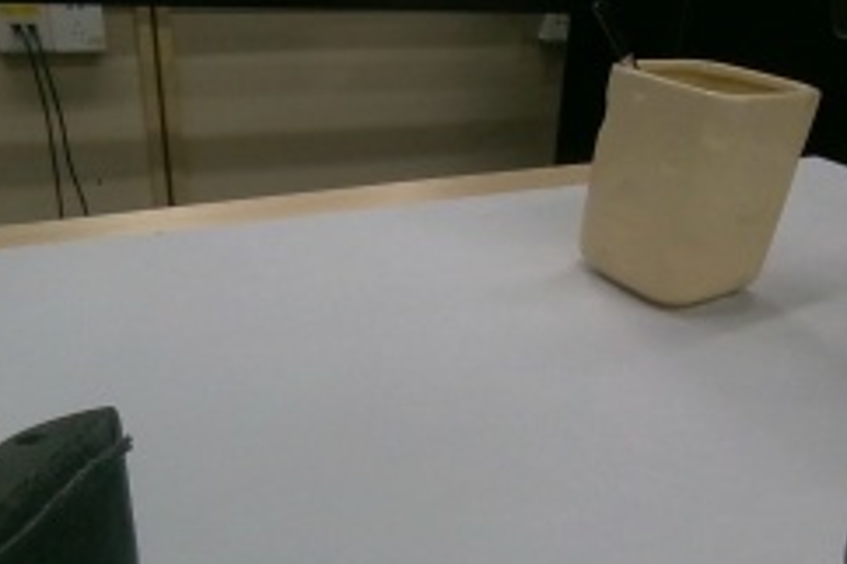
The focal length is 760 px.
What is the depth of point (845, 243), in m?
0.507
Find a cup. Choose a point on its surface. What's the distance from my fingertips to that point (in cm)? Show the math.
Where the fingertips would meet: pixel (478, 436), depth ≈ 11.4 cm
Cup: pixel (691, 180), depth ≈ 35.5 cm
Ahead = object depth − fingertip depth = 35.5 − 11.4 = 24.1 cm
Right of the fingertips ≈ 12.0 cm
Down from the fingertips ≈ -10.4 cm
Total distance = √(ahead² + right² + down²) = √(24.1² + 12.0² + (-10.4)²) = 28.9 cm
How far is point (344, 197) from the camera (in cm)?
56.9
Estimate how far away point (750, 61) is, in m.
1.276
